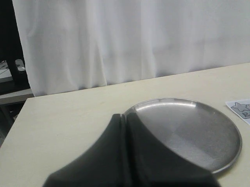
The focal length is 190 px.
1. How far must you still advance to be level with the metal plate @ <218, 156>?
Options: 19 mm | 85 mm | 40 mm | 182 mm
182 mm
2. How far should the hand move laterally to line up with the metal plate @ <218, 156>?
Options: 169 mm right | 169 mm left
169 mm right
